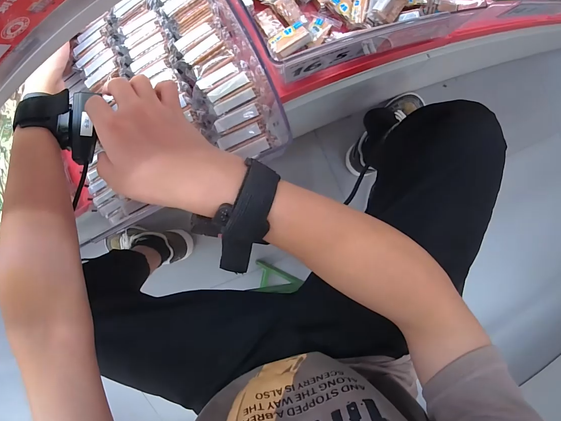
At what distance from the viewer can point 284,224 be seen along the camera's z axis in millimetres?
206

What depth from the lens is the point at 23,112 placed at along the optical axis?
0.624 ft

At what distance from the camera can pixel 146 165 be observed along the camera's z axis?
0.19m

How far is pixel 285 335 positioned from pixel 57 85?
379 mm

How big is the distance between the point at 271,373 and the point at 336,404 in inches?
3.51

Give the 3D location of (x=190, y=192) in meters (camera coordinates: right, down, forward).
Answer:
(-0.057, -0.012, 0.193)

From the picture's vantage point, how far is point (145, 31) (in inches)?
10.31

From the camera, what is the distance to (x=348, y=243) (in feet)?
0.69

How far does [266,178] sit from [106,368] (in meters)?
0.35

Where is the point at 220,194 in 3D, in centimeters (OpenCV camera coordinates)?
(-3.8, -1.1, 19.4)

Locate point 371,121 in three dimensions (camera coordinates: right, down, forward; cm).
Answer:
(17.1, -16.6, 54.3)

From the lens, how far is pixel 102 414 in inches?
6.14

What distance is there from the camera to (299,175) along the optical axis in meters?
0.71

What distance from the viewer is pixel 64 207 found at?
20.2cm

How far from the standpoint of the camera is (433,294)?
0.22 meters

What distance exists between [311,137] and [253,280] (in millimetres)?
373
